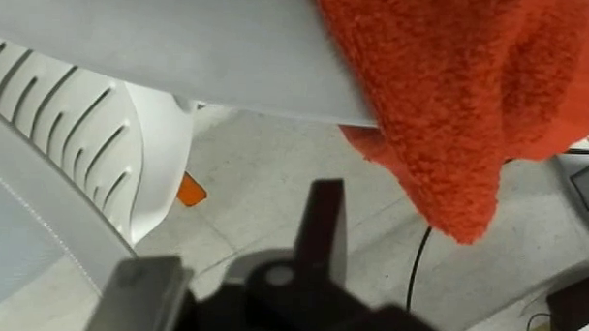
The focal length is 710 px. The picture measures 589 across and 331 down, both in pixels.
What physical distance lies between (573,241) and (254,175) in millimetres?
651

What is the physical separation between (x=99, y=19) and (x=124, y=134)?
0.493m

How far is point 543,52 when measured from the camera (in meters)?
0.212

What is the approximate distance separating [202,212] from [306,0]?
114.9cm

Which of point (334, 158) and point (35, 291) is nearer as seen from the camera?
point (334, 158)

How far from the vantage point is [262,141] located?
4.232ft

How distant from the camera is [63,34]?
21.8 cm

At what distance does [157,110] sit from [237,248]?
0.698 meters

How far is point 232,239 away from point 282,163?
187mm

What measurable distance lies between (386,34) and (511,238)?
48.73 inches

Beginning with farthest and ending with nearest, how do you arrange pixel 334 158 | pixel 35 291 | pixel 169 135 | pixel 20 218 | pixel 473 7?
1. pixel 35 291
2. pixel 334 158
3. pixel 20 218
4. pixel 169 135
5. pixel 473 7

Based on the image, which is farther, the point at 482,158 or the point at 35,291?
the point at 35,291

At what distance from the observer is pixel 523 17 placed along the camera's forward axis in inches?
8.18

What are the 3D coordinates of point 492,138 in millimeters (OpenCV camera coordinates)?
(61, -8, 212)

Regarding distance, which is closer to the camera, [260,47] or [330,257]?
[330,257]

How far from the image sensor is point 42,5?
217 mm

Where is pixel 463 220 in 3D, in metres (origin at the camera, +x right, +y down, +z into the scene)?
(0.055, 0.018, 0.227)

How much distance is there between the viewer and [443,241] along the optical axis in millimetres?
1371

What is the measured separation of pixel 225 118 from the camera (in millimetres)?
1268

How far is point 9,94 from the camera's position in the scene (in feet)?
1.044

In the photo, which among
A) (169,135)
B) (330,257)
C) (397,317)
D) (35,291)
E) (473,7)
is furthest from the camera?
(35,291)

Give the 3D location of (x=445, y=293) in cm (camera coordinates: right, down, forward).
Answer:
(30.6, 26.2, 142.9)

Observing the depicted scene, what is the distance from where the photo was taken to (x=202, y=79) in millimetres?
220
